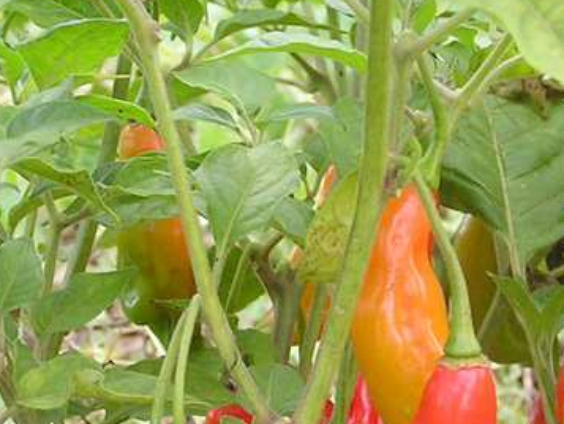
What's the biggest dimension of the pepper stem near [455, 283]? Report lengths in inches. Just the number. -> 2
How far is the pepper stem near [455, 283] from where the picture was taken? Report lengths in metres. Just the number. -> 0.51
